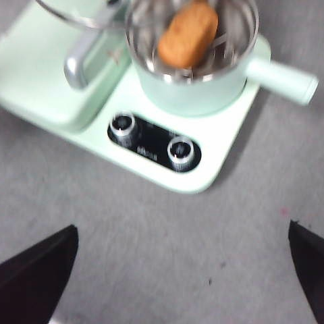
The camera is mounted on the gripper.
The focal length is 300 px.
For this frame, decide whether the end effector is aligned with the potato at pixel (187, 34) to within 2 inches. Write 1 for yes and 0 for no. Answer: 0
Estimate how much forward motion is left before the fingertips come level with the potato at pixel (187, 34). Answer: roughly 10.9 inches
